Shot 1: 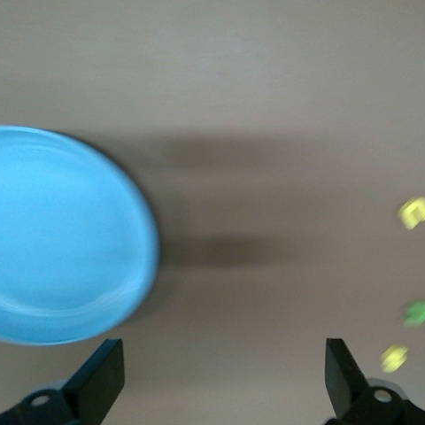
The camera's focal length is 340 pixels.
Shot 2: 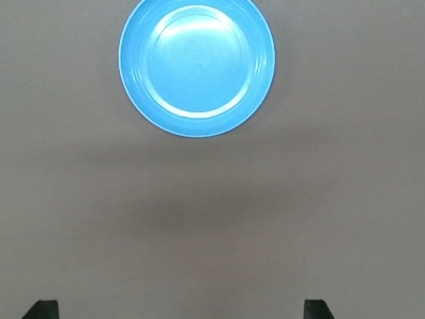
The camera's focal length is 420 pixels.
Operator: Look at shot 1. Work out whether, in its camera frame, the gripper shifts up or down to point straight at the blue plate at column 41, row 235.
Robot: up
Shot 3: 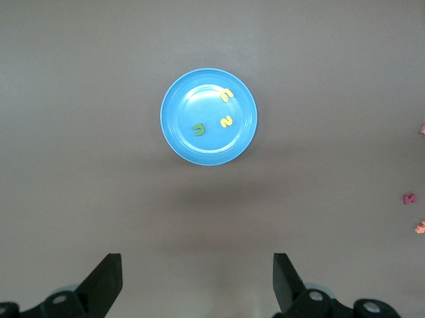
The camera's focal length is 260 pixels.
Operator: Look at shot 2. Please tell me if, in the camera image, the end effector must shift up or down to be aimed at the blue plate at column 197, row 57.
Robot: up
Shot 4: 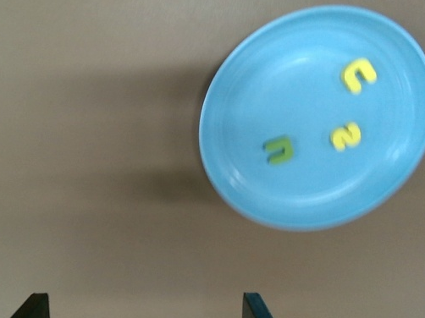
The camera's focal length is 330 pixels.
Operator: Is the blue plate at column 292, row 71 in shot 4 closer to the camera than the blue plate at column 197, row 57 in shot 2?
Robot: yep
